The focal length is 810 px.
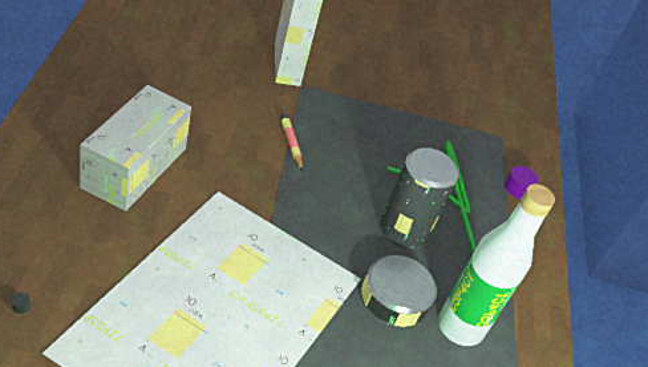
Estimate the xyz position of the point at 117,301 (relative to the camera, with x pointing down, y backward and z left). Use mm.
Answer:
(126, -876, 221)

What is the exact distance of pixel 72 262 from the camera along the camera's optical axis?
2.957 ft

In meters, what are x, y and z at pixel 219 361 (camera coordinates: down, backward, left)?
(0.187, -0.852, 0.110)

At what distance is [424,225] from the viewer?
0.99 metres

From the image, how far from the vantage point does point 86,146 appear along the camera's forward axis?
0.93 meters

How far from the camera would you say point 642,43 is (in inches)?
89.72

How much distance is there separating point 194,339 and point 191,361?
2.6cm

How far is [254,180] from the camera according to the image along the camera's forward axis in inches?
41.32

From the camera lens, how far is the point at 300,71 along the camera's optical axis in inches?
46.54

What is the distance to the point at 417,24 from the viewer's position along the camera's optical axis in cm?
139.1

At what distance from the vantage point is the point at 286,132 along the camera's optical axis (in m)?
1.11

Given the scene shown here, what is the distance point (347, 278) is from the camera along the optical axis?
96.7 centimetres

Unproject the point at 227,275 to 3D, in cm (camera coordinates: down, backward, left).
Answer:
(10.6, -93.1, 11.0)
